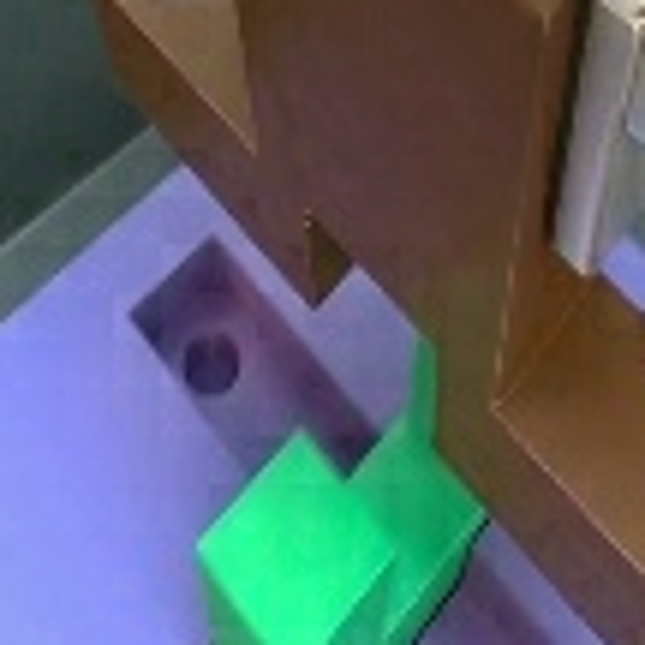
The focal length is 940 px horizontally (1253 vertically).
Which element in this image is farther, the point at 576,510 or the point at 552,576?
the point at 552,576

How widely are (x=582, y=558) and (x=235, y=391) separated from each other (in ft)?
0.517

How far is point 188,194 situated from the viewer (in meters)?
0.301

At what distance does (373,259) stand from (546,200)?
0.146ft

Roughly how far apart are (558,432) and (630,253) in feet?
0.515

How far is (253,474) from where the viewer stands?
286mm

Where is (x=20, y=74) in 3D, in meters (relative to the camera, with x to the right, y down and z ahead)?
(-0.108, -0.067, 0.337)

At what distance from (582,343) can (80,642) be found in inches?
5.71

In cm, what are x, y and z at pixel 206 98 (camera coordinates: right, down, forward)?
(-2.3, -3.4, 19.0)

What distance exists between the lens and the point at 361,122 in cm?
14.2

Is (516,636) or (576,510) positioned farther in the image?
(516,636)

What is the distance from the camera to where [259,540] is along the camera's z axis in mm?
195

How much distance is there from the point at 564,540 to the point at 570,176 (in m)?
0.059

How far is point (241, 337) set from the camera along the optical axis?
30.5cm

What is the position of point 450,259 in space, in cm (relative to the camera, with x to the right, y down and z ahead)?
(2.0, -0.7, 14.1)

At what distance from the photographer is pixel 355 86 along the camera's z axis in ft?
0.450

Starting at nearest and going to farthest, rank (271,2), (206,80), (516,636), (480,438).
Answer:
(271,2), (480,438), (206,80), (516,636)

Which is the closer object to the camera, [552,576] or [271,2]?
[271,2]

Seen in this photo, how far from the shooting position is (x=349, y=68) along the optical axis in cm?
13.6

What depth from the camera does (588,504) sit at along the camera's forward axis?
0.488ft

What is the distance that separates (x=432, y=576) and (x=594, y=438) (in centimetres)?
9.5

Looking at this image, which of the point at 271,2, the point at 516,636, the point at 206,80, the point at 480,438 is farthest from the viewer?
the point at 516,636

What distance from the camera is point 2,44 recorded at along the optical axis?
329 millimetres
